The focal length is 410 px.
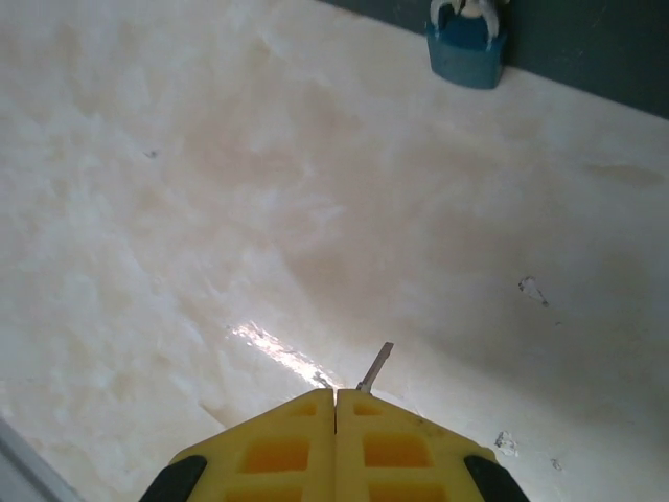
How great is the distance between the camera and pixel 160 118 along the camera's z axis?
0.657 ft

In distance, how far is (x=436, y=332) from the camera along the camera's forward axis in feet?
0.495

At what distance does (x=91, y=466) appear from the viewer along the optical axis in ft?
0.687

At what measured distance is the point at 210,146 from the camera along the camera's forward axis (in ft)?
0.620

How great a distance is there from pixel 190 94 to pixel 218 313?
0.341ft

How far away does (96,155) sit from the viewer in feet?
0.705

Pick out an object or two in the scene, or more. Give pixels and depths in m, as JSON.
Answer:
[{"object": "padlock", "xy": [466, 50], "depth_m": 0.127}, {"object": "key", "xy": [375, 368], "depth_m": 0.158}]

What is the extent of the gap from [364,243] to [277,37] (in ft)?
0.324

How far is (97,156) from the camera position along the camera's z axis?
215 millimetres

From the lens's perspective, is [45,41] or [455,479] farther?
[45,41]

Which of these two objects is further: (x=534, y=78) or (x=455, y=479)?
(x=534, y=78)

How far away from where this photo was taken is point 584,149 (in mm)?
135

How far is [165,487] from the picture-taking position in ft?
0.186

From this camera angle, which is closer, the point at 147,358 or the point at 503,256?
the point at 503,256

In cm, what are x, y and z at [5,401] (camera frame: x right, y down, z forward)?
(-19.0, 8.4, 23.5)

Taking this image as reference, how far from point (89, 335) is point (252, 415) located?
0.103 m

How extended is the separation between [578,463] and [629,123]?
11.2 centimetres

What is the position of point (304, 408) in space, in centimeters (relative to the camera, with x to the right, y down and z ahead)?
(-0.6, 3.0, 8.2)
